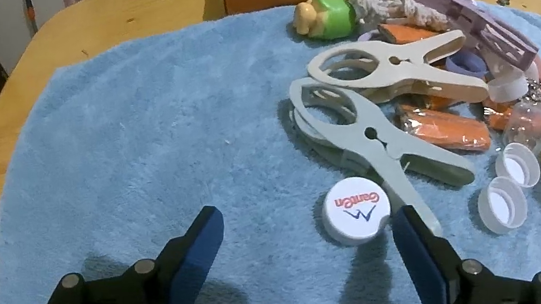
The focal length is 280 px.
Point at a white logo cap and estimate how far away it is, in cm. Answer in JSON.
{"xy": [356, 216], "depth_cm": 12.0}
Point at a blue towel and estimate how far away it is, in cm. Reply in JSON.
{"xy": [145, 115], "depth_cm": 16.3}
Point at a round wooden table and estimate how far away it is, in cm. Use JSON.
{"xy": [122, 9], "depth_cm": 26.7}
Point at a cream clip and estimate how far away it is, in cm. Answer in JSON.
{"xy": [391, 73], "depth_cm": 15.6}
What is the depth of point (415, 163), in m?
0.140
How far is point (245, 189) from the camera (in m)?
0.138
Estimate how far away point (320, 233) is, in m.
0.127
